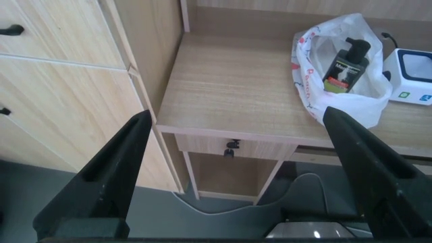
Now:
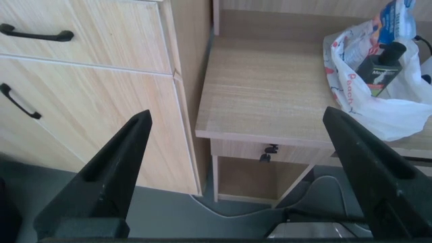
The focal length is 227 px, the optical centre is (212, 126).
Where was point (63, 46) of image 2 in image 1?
[16, 41]
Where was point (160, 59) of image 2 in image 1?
[112, 53]
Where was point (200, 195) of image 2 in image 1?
[182, 192]
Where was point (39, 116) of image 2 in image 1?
[8, 112]
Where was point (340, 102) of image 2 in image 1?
[301, 98]
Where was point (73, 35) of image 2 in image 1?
[23, 29]
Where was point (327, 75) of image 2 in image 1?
[292, 71]
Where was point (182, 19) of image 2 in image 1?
[133, 14]
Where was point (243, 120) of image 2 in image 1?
[204, 115]
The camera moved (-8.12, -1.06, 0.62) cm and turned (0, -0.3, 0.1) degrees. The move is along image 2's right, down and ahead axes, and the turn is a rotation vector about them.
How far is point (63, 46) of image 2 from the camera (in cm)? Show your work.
Same point in image 1: (16, 41)
Lens distortion: small
Corrected for the turn = (16, 41) rotated by (0, 0.3, -0.1) degrees = (18, 42)
Shift in x = 18 - 63 = -45 px
Pixels from centre = 18 - 212 = -194 px
Depth = (focal length * move right - pixels from centre * move ahead) / shift = (227 * (-8.12) - (-194) * 0.62) / (-45) = (-1843.24 - (-120.28)) / (-45) = -1722.96 / (-45) = 38.3 cm
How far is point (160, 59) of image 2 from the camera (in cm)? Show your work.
Same point in image 1: (112, 53)
Lens distortion: small
Corrected for the turn = (112, 53) rotated by (0, 0.3, -0.1) degrees = (113, 53)
Shift in x = 113 - 160 = -47 px
Pixels from centre = 113 - 212 = -99 px
Depth = (focal length * move right - pixels from centre * move ahead) / shift = (227 * (-8.12) - (-99) * 0.62) / (-47) = (-1843.24 - (-61.38)) / (-47) = -1781.86 / (-47) = 37.9 cm
